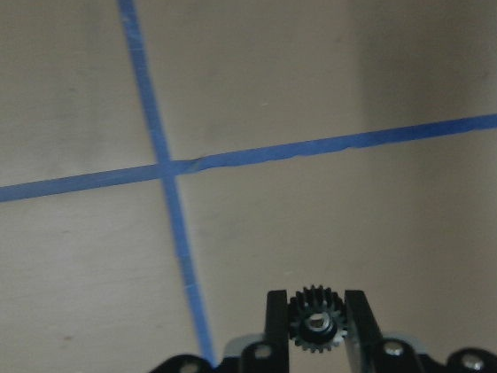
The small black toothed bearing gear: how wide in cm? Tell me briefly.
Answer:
Best guess: 2 cm.
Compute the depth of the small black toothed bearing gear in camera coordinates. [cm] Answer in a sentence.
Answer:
I'd say 15 cm.
